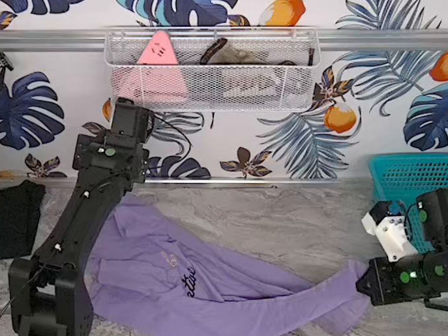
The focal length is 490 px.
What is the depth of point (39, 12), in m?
0.93
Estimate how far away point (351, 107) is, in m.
1.11
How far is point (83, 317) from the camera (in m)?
0.64
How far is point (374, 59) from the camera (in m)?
1.02
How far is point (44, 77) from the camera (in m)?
1.05
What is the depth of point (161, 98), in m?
0.92
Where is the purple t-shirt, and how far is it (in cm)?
(162, 276), 105.1 cm
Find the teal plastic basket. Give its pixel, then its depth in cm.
(403, 179), 118.7 cm
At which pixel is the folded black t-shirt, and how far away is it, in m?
(7, 214), 1.139 m
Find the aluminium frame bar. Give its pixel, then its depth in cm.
(223, 40), 91.8 cm
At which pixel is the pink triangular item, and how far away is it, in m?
(157, 76), 0.883 m
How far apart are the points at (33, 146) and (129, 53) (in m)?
0.39
